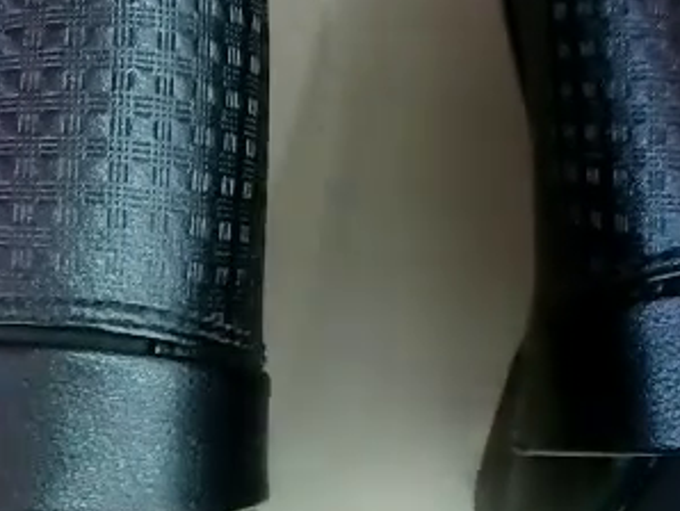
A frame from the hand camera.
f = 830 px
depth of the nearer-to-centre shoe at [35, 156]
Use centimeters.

About 10.0 cm.

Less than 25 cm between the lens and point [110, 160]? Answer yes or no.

Yes.

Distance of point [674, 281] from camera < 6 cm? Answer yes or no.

No.

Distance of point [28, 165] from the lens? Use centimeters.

About 9.9 cm.

